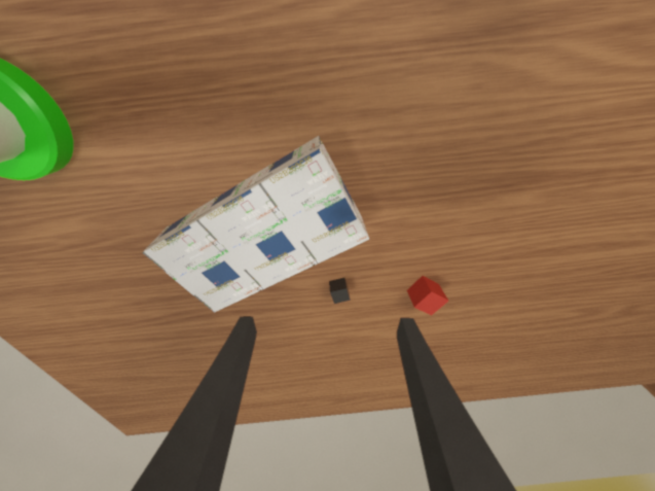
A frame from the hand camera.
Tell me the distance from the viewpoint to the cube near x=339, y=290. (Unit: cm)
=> The cube near x=339, y=290 sits about 30.2 cm away.
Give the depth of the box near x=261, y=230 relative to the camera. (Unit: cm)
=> Roughly 22.1 cm from the viewpoint.
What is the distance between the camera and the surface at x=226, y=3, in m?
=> About 0.176 m.
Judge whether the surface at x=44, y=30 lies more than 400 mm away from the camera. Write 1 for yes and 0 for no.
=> 0
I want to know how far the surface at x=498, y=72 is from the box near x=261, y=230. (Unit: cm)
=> 23.3 cm or so.
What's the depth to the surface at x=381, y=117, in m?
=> About 0.220 m from the camera.
